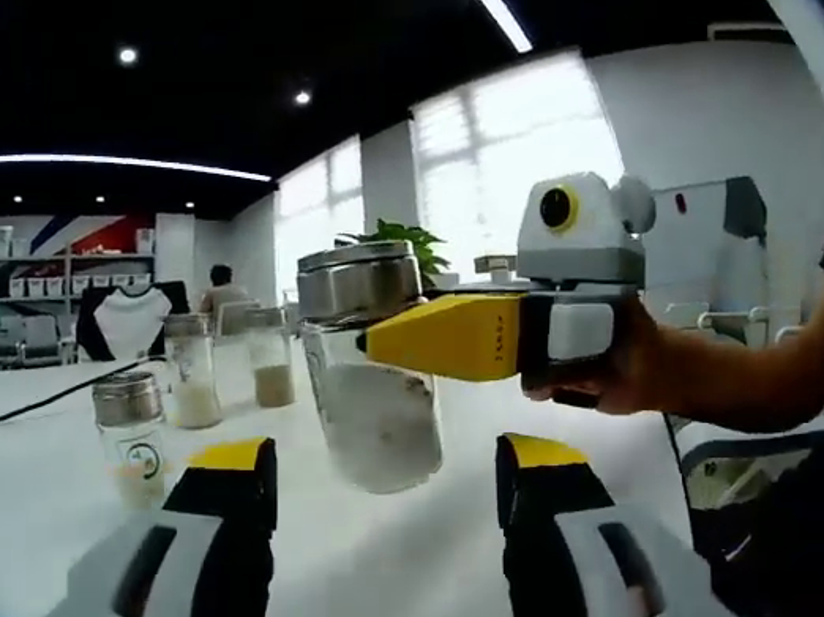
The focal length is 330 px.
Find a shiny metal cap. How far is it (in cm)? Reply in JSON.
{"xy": [370, 280], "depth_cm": 10.2}
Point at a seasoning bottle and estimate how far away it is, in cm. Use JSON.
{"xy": [376, 407], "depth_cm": 10.1}
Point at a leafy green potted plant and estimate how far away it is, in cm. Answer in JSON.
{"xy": [395, 229], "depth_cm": 95.0}
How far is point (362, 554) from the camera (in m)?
0.120
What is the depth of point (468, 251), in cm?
254.7
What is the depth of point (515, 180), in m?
2.268
